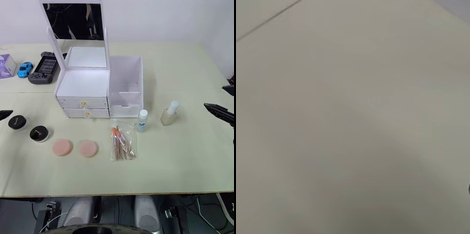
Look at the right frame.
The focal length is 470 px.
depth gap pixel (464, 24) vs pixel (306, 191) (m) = 0.064
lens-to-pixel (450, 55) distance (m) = 0.256
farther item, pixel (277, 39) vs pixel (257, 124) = pixel (277, 39)
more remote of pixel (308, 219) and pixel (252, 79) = pixel (252, 79)
